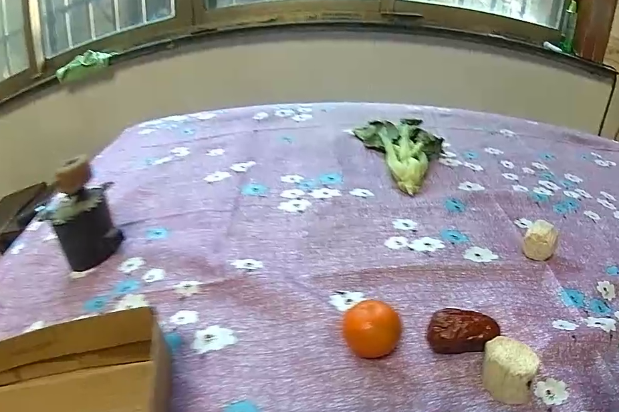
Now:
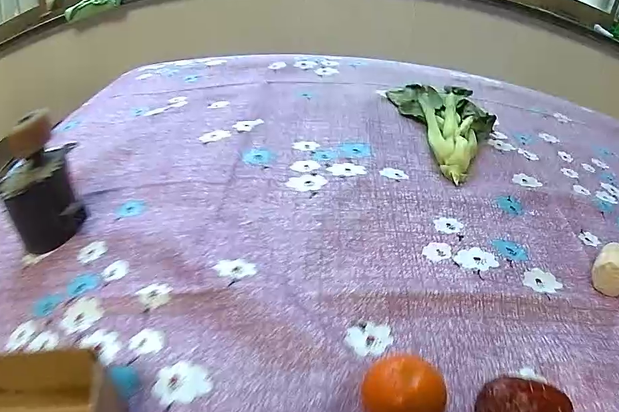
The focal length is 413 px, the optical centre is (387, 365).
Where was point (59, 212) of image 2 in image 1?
[102, 235]
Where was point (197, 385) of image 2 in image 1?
[225, 339]
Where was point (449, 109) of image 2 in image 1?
[403, 138]
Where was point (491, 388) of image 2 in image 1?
[435, 316]
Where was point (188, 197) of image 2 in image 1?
[203, 222]
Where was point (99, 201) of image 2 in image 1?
[129, 230]
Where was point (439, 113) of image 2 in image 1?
[396, 141]
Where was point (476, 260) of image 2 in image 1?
[426, 245]
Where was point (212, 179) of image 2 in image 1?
[220, 208]
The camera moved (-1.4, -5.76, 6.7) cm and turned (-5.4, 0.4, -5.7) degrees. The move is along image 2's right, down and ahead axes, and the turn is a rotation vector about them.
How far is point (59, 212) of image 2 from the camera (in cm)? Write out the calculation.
Same point in image 1: (102, 235)
Lens distortion: too large to triangulate
Estimated depth ≈ 19.3 cm
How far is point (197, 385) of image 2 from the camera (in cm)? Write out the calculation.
Same point in image 1: (225, 339)
Lens distortion: too large to triangulate
Estimated depth ≈ 17.0 cm
